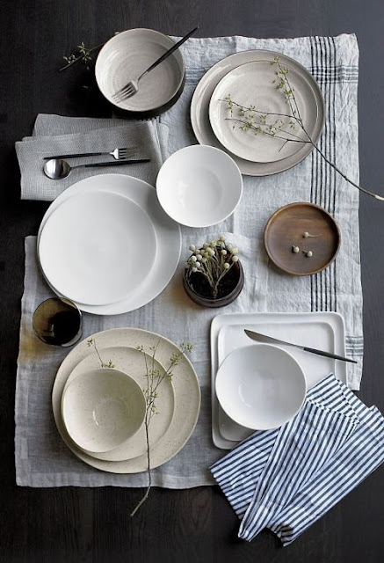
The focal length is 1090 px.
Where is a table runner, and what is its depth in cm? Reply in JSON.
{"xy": [257, 271], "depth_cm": 203.5}
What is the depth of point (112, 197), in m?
2.038
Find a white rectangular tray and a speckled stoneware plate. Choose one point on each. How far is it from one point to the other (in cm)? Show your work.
White rectangular tray: pixel (279, 329), depth ≈ 201.8 cm
Speckled stoneware plate: pixel (180, 395), depth ≈ 198.4 cm
Gap across the image ≈ 21.8 cm
Depth gap = 201.8 − 198.4 = 3.4 cm
Total distance = √(gap across the image² + depth gap²) = √(21.8² + 3.4²) = 22.1 cm
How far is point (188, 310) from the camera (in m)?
2.025
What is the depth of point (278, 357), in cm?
196.6
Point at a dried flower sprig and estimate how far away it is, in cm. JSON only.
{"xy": [150, 392], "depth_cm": 198.0}
